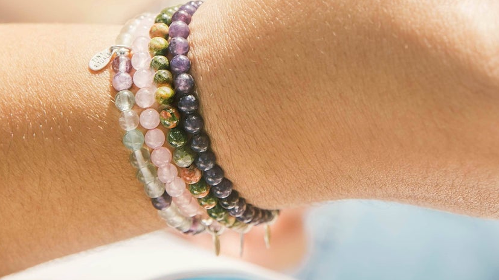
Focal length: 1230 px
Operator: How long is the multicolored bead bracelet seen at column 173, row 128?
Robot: 63 millimeters
